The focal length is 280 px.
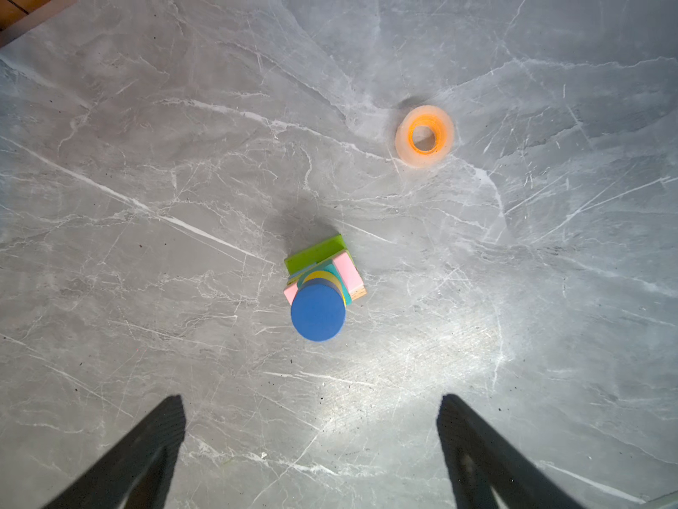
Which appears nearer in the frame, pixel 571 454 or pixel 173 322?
pixel 173 322

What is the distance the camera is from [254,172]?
0.293m

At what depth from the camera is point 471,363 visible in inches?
12.60

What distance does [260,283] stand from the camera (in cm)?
30.4

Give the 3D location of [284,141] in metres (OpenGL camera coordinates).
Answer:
(-0.058, 0.110, -0.292)

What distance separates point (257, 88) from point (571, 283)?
14.71 inches

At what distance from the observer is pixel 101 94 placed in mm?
280

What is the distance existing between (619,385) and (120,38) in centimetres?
62.2

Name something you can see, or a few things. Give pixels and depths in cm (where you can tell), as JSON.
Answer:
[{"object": "orange tape ring", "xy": [425, 136]}, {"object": "dark blue cylinder", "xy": [318, 312], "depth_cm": 15.5}]

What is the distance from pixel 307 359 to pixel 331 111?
0.813ft

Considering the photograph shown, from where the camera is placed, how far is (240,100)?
0.940ft

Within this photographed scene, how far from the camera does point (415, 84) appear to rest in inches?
11.51

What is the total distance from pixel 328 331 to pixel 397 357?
186 mm

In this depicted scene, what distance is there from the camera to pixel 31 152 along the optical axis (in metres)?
0.281

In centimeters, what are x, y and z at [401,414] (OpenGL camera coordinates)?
(6.7, -16.4, -32.3)

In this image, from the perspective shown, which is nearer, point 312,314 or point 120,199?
point 312,314

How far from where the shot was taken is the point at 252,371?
1.024ft
